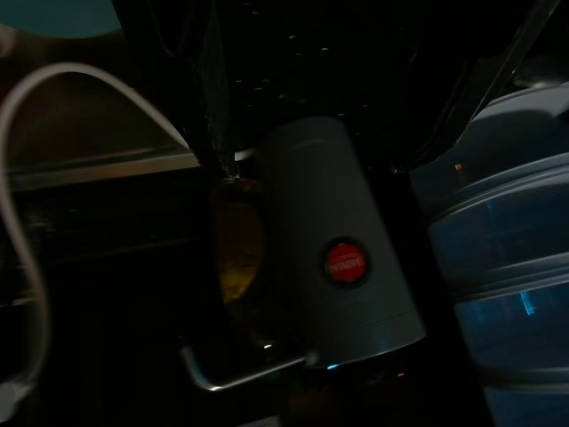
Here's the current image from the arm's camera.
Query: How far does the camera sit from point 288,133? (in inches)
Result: It's 14.2 inches away.
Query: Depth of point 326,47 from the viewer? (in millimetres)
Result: Somewhere near 283 millimetres.
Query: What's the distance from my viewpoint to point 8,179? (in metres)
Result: Roughly 0.403 metres from the viewpoint.
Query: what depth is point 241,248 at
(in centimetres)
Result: 46.7 centimetres or so.
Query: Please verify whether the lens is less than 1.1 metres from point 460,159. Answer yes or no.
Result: yes
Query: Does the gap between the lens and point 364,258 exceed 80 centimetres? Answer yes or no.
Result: no
